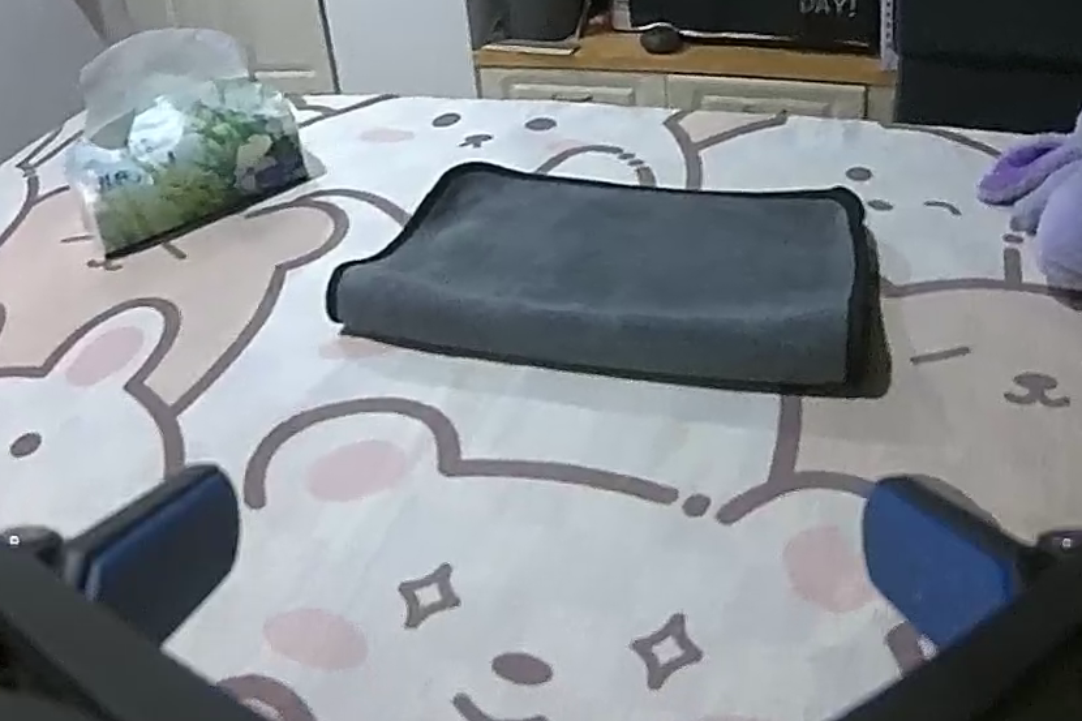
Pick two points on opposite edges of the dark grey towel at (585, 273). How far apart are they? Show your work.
True size ≈ 30.5 cm
Opposite edges: (373, 258), (876, 294)
Size in pixels = √((876 − 373)² + (294 − 258)²) = 504 px
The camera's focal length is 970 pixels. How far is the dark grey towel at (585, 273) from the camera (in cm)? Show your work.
Distance from the camera = focal length × true size / size in pixels = 970 × 30.5 / 504 = 58.7 cm
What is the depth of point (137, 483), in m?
0.458
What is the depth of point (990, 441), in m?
0.430
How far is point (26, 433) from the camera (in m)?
0.495
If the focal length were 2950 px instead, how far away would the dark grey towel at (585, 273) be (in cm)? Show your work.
Distance from the camera = focal length × true size / size in pixels = 2950 × 30.5 / 504 = 178.5 cm
